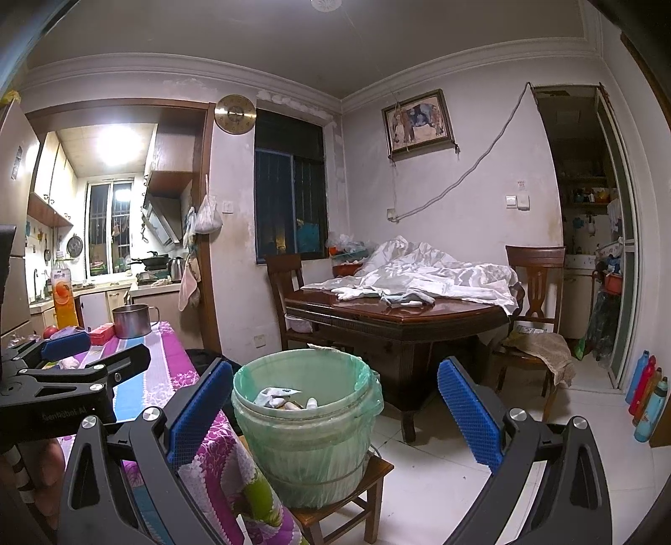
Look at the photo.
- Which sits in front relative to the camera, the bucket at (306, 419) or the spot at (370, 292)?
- The bucket at (306, 419)
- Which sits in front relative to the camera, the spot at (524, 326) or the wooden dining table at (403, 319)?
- The wooden dining table at (403, 319)
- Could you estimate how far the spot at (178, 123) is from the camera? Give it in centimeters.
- Approx. 145.3cm
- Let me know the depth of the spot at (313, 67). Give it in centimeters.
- Approx. 160.1cm
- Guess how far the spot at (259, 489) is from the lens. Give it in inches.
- Approx. 10.8in
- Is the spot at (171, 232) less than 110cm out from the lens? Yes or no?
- No
